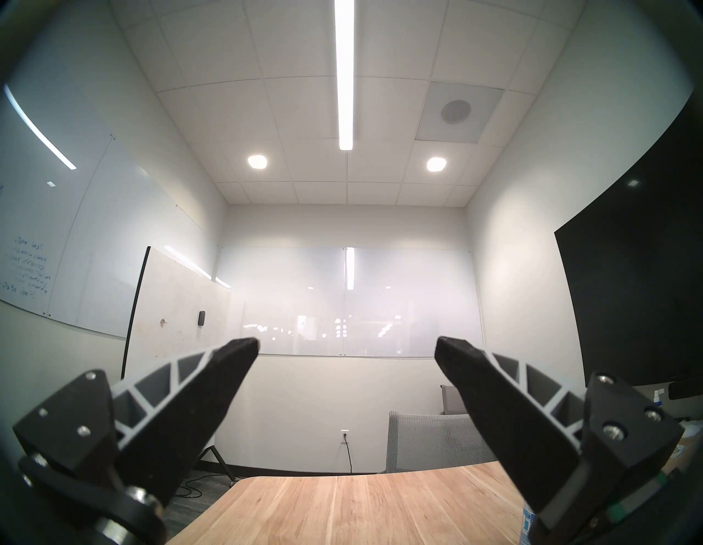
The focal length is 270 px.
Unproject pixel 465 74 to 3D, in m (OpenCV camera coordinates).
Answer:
(0.841, -1.420, 1.724)

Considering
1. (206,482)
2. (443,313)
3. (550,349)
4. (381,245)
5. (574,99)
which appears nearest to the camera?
(574,99)

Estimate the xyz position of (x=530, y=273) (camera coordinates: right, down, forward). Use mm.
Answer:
(1458, 27, 2031)

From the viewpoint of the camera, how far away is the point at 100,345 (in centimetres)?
144.9

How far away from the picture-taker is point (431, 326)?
285.5 cm

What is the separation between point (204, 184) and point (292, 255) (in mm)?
1235

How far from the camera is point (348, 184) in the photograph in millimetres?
3001

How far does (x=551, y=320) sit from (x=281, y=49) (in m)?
2.67

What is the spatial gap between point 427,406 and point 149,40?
12.689ft

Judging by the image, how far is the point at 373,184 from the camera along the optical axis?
9.815 feet

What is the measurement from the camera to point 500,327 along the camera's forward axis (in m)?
2.47

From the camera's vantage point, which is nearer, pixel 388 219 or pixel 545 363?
pixel 545 363

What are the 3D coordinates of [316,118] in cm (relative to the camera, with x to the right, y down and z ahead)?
(-28.2, -128.9, 217.4)

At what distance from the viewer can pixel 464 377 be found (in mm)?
87

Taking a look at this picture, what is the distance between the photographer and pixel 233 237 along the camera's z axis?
3236mm

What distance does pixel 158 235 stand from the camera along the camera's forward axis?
6.824ft

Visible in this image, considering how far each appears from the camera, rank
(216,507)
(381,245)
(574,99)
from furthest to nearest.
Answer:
1. (381,245)
2. (574,99)
3. (216,507)

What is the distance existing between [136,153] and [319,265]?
2023 millimetres

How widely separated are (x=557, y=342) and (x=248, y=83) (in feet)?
9.65

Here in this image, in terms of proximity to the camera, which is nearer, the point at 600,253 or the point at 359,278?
the point at 600,253

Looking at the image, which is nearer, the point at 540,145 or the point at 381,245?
the point at 540,145

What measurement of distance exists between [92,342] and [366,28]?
2627 mm

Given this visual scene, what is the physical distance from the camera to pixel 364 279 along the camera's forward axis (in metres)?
3.04
